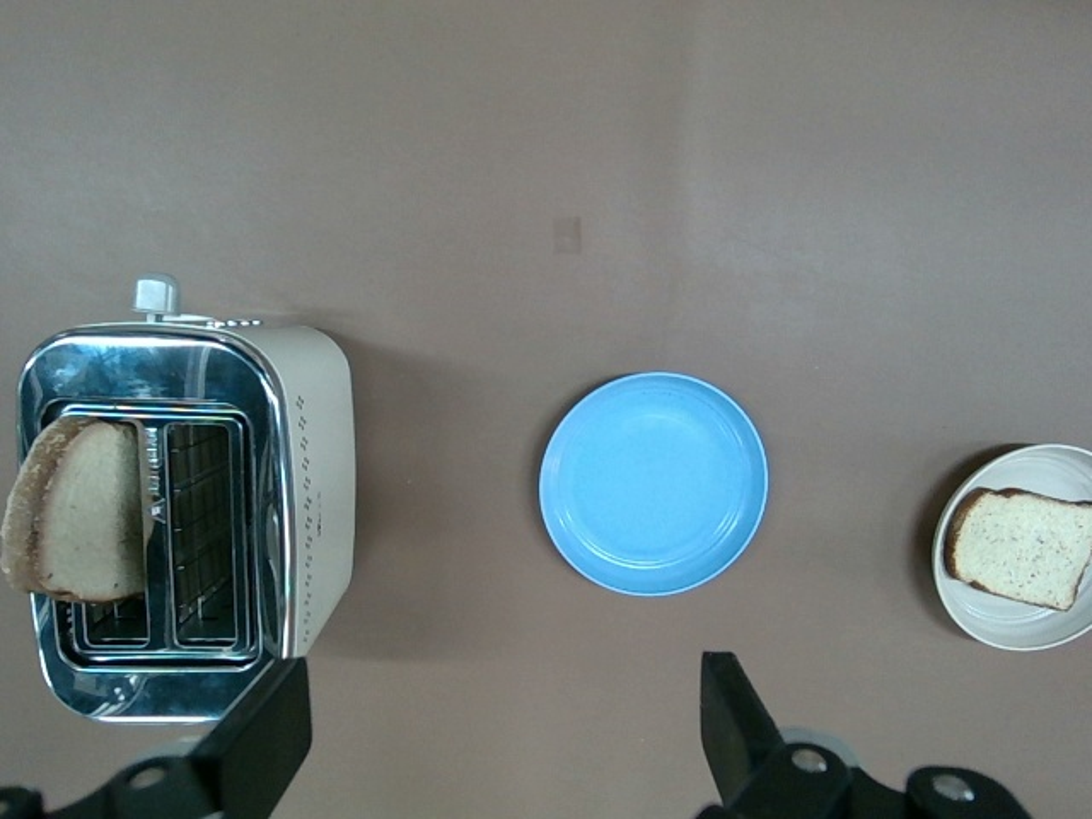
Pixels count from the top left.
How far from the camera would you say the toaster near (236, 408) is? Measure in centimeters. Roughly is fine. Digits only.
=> 38
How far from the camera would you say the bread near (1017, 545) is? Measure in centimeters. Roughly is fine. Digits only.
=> 60
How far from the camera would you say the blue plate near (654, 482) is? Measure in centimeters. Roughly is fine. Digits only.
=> 58
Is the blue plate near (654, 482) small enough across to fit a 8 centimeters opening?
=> nope
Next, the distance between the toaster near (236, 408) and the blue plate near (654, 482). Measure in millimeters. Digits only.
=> 346
